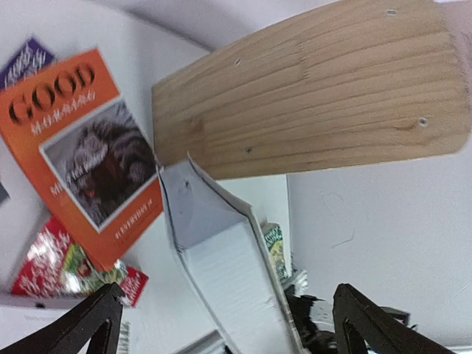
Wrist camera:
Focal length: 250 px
What is the depth gap between the gripper fingertips and the purple-covered book at pixel [33, 57], along the approach direction only (cm)? No need to be exact. Number only.
24
teleop check: sideways distance from claw to the purple-covered book at pixel [33, 57] (cm)? No need to be exact. Number only. Count right as positive.
-28
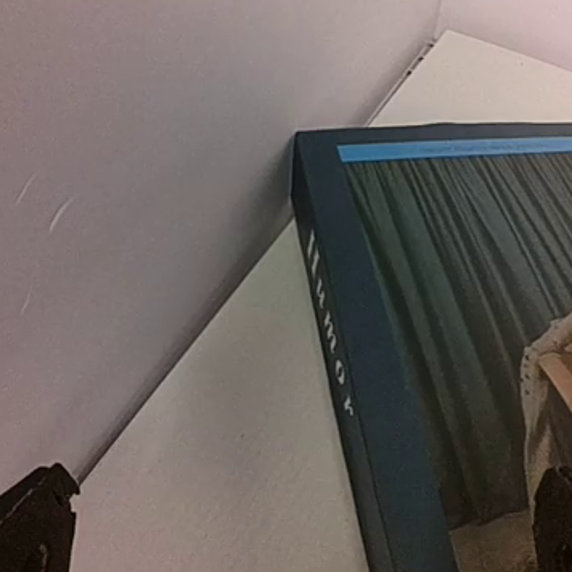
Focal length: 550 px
What is the depth gap between the gripper fingertips and the book at pixel [527, 314], along the approach direction only (cm)? No need to be exact. Number only.
8
teleop check: sideways distance from claw to the book at pixel [527, 314] (cm)? No need to be exact. Number only. Use signs: + is right.
7
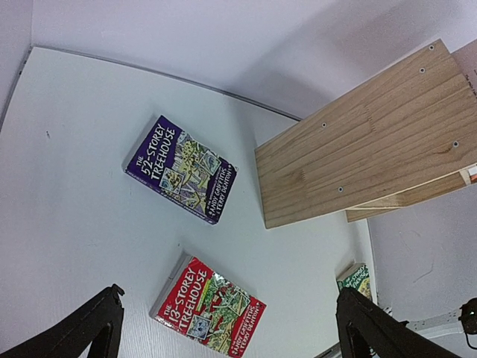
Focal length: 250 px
What is the depth gap between the gripper fingertips and the purple book at pixel [171, 163], along the approach direction only (cm)? No need to be exact. Number only.
36
teleop check: sideways distance from claw to the purple book at pixel [171, 163] (cm)? No need to be exact. Number only. Positive means right.
-11
